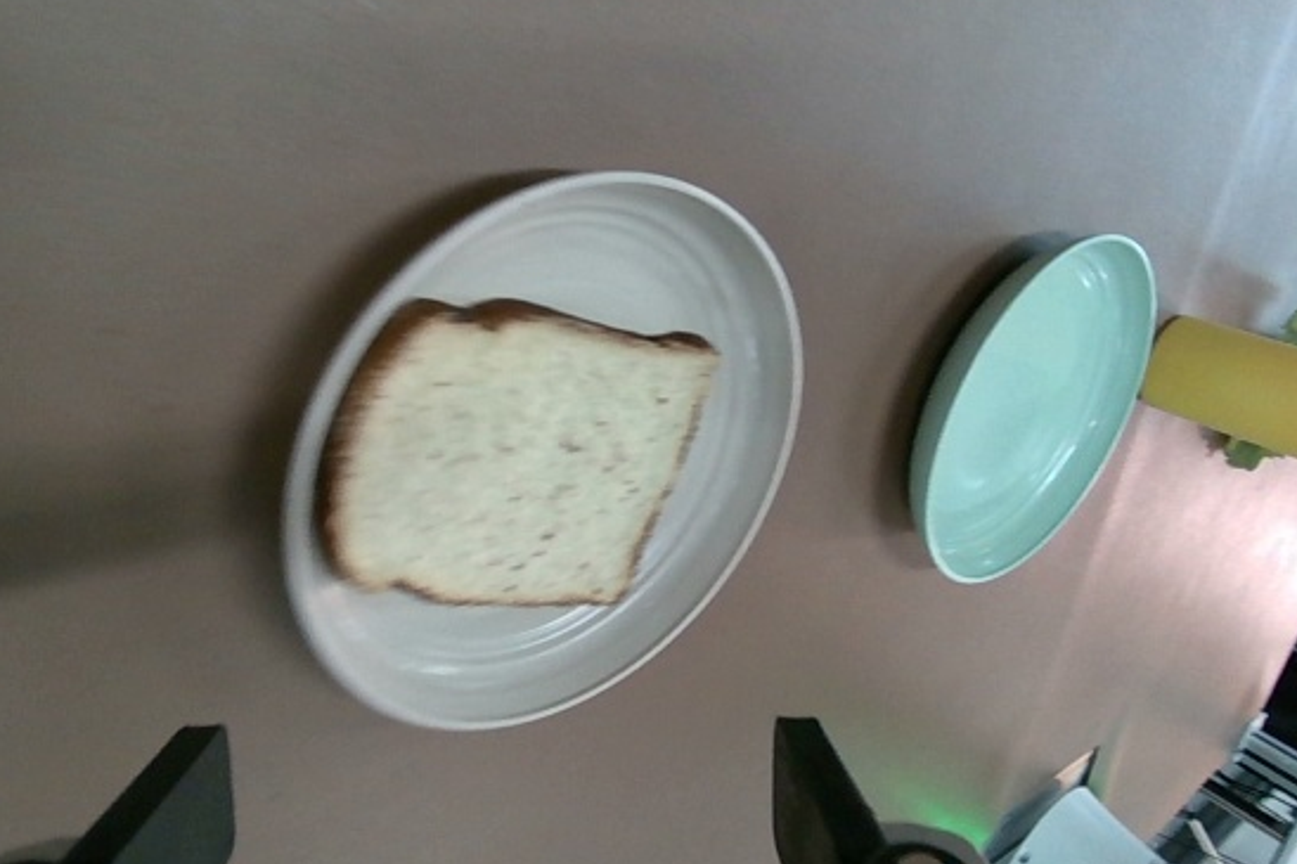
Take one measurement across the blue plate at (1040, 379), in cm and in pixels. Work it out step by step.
True size ≈ 19.3 cm
Edge pixels: (945, 572), (1113, 235)
Apparent size = sqrt((1113 - 945)^2 + (572 - 235)^2) = 377 px
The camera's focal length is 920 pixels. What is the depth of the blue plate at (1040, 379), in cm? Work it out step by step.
Distance = focal length * true size / apparent size = 920 * 19.3 / 377 = 47.1 cm
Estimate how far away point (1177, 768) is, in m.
1.106
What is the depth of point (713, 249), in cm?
31.9
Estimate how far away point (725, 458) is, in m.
0.370
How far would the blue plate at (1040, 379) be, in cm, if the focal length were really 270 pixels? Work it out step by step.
Distance = focal length * true size / apparent size = 270 * 19.3 / 377 = 13.8 cm
